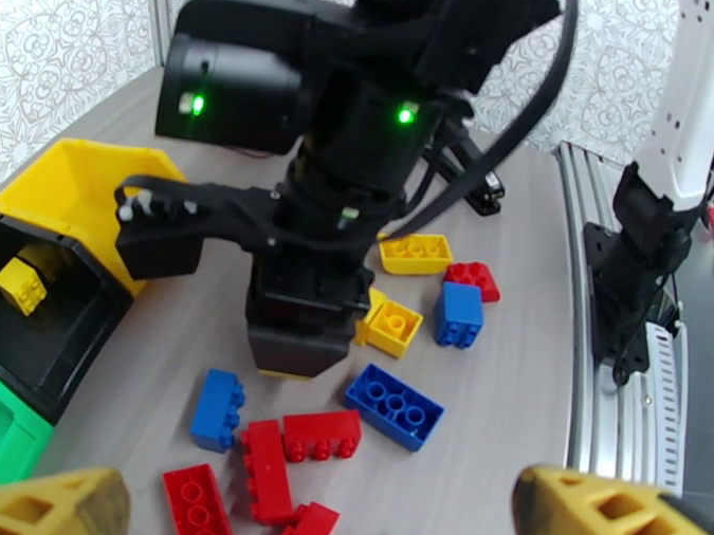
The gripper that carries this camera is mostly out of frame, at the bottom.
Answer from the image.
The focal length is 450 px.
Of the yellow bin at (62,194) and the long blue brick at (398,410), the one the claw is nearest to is the long blue brick.
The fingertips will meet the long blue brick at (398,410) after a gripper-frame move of 0.058 m to the right, 0.124 m down and 0.161 m forward.
